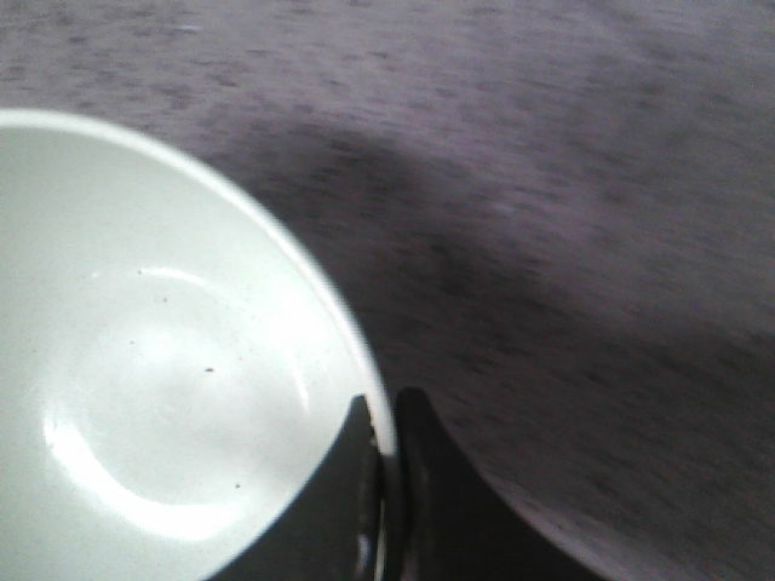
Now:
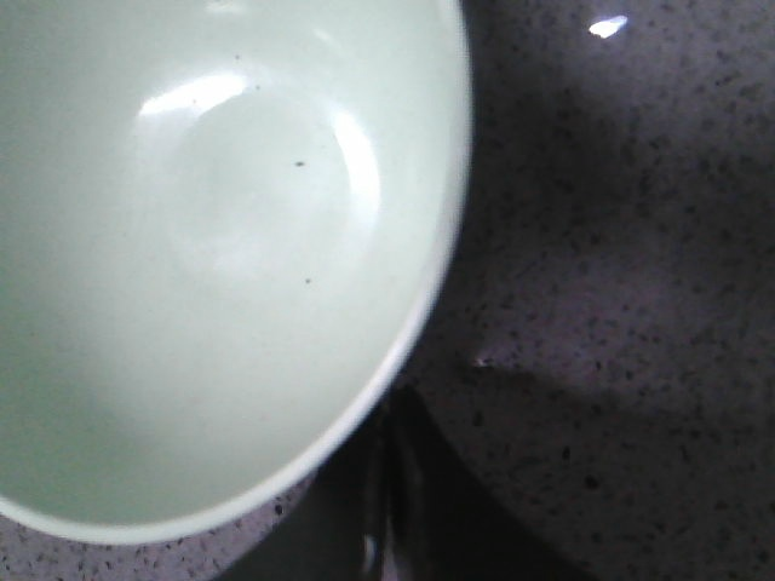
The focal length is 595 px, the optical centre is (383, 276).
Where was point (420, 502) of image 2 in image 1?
on the gripper
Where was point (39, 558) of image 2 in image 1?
out of view
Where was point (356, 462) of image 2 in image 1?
on the gripper
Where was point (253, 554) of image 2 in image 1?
on the gripper
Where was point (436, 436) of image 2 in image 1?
on the gripper
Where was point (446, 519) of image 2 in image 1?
on the gripper
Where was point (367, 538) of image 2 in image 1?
on the gripper
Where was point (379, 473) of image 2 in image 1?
on the gripper
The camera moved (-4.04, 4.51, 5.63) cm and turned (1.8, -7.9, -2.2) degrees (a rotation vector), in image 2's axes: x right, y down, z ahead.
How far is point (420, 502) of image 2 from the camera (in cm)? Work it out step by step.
Same point in image 1: it moves with the camera, so can't triangulate
Estimated depth ≈ 7.6 cm
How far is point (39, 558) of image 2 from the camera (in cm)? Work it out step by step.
Same point in image 1: out of view, so can't triangulate
Estimated depth ≈ 17.2 cm
